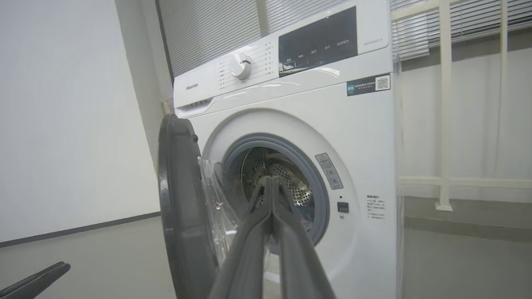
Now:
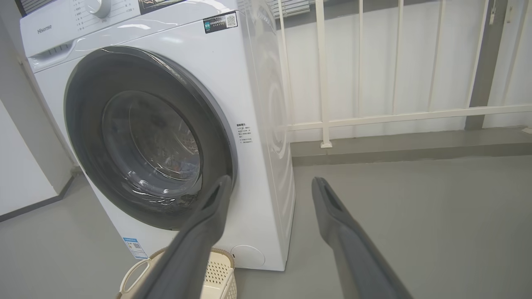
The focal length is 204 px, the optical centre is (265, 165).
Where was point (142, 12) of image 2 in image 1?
[280, 75]
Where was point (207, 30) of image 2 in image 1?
[349, 93]
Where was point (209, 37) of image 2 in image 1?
[351, 100]
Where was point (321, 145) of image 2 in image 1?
[437, 206]
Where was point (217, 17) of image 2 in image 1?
[364, 80]
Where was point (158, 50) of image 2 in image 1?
[290, 111]
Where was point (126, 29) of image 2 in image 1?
[264, 90]
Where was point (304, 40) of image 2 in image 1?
[421, 84]
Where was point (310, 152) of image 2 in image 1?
[423, 213]
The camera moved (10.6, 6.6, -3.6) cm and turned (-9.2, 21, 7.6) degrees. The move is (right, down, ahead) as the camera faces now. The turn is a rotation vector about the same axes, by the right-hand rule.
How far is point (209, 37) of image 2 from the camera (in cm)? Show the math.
Match in image 1: (351, 100)
Lens distortion: small
Corrected for the turn = (351, 100) rotated by (9.2, -21, -7.6) degrees = (263, 62)
Parallax in x = 263 - 209 = 54 px
Pixels from centre = 263 - 265 = -2 px
Depth = (focal length * move right - pixels from centre * move ahead) / parallax = (204 * 10.6 - (-2) * (-3.6)) / 54 = (2162.4 - 7.2) / 54 = 2155.2 / 54 = 39.9 cm
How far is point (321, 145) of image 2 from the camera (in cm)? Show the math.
Match in image 1: (437, 206)
Lens distortion: too large to triangulate
Depth ~ 138.3 cm
